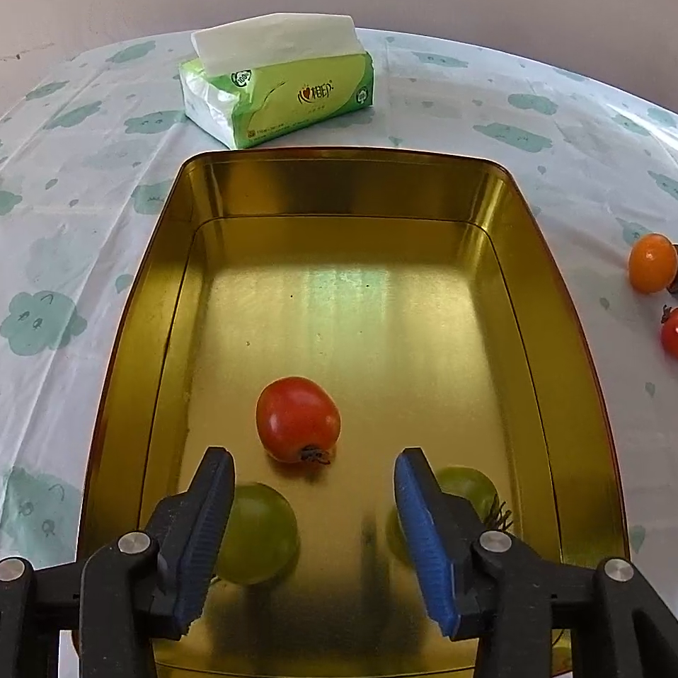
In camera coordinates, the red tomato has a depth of 0.156 m.
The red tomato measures 0.031 m across.
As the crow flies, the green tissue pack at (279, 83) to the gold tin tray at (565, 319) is 0.242 m.
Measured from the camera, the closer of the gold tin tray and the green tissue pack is the gold tin tray.
